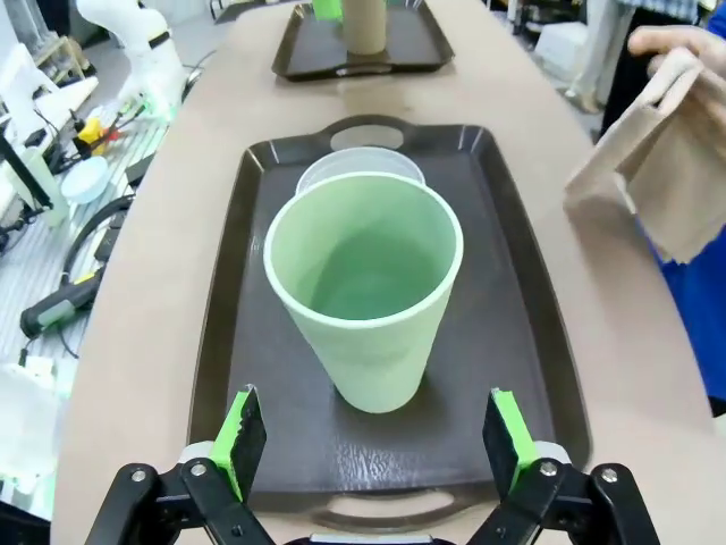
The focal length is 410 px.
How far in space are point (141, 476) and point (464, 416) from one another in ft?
0.80

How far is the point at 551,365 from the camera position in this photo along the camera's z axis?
0.962ft

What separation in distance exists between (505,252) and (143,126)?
861mm

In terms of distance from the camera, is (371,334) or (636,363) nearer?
(371,334)

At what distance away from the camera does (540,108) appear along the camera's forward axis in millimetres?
514

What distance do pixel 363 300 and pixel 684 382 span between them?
11.55 inches

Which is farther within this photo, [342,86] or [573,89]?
[573,89]

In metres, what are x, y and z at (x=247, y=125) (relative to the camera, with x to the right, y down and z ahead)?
(-0.168, -0.217, 0.527)

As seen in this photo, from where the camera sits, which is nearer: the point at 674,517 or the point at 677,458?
the point at 674,517

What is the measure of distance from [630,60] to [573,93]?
72.9cm

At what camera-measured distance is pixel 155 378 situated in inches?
12.75

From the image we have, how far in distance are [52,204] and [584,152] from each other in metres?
0.88

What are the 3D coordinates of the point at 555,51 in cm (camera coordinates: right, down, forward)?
(115.9, -143.0, 209.9)

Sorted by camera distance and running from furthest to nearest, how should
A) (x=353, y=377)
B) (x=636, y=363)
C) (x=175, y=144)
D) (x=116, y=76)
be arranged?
(x=116, y=76) → (x=175, y=144) → (x=636, y=363) → (x=353, y=377)

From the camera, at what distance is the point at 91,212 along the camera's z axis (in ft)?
2.22

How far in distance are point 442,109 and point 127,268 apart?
1.443 feet

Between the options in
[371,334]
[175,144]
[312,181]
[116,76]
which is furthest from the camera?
[116,76]

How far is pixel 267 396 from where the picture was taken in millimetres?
305

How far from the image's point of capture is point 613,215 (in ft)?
1.29

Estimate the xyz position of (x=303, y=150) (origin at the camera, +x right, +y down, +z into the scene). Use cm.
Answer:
(-7.6, -15.3, 46.0)

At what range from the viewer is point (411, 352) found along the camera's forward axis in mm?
194

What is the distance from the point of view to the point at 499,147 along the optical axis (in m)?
0.46

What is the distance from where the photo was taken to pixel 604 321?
32.4cm
